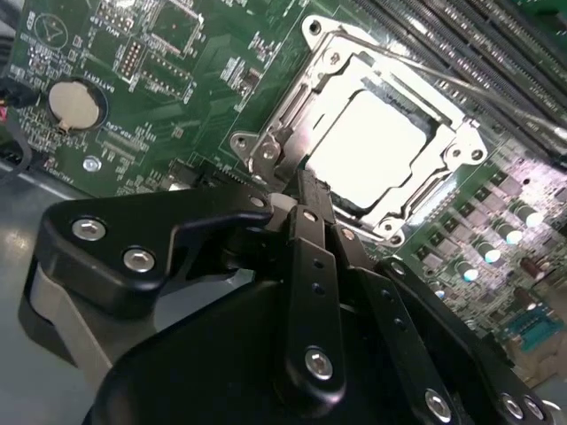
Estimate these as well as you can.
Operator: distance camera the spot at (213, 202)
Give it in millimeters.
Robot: 101
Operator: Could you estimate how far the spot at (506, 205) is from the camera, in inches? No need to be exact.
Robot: 7
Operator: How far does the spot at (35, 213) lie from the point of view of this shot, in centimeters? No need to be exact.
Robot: 15
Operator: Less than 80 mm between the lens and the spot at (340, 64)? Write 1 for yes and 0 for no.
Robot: 0
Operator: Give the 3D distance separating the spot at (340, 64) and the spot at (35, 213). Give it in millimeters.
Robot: 145
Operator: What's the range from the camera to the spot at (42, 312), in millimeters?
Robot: 74
